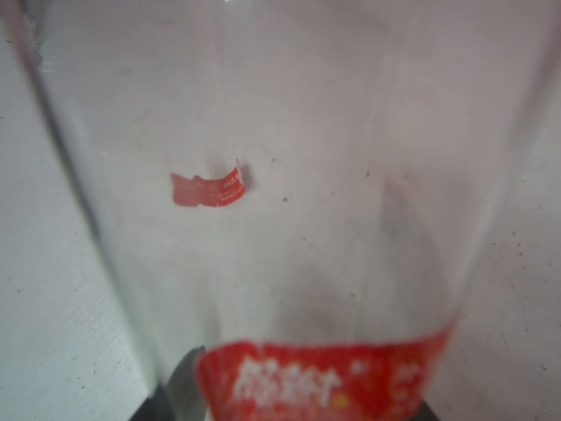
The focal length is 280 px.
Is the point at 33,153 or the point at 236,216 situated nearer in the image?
the point at 236,216

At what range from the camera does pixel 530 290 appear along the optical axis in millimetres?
152

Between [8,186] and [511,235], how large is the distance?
352 mm

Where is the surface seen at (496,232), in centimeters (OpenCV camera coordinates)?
(13.0, 1.2, 16.4)

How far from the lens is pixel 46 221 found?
0.657ft

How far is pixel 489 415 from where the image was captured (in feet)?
0.447

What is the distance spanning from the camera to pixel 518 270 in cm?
15.6

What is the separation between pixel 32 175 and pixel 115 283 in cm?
11.7

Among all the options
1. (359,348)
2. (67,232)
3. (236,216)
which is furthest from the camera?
(67,232)

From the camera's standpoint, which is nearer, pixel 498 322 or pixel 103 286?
pixel 498 322

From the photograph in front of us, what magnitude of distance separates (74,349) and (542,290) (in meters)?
0.272

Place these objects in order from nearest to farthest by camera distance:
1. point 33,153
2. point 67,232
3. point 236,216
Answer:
point 236,216, point 67,232, point 33,153

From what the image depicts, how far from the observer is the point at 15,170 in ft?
0.719

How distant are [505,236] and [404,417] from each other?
148 millimetres

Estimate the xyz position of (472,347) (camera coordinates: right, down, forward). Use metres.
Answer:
(0.103, 0.068, 0.146)

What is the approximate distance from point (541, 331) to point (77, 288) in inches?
10.74

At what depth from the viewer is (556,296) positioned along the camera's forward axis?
149 millimetres

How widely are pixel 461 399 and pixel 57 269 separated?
0.821 ft

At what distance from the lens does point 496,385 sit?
0.458 ft

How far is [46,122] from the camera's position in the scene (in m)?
0.231

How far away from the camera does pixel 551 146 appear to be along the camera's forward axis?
0.178 m

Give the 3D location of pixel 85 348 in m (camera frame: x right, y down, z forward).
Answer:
(-0.116, 0.077, 0.168)

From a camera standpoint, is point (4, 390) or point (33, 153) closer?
point (4, 390)
